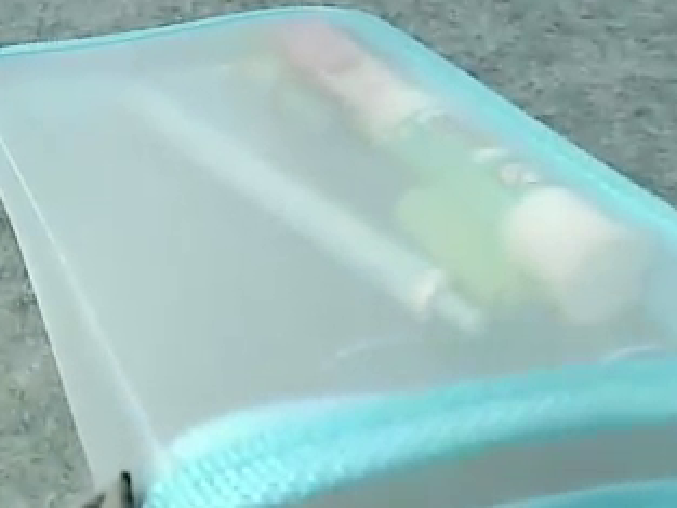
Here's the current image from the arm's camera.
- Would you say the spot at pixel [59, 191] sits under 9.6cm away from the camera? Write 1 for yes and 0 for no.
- 0
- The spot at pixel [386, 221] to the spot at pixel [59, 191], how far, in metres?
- Around 0.070m.
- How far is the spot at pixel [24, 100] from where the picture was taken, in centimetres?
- Around 23.8cm.
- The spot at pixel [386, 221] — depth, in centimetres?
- Around 20.7cm.
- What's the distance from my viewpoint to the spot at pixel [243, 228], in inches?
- Around 7.9in.
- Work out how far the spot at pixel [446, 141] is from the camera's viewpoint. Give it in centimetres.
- Around 23.2cm.
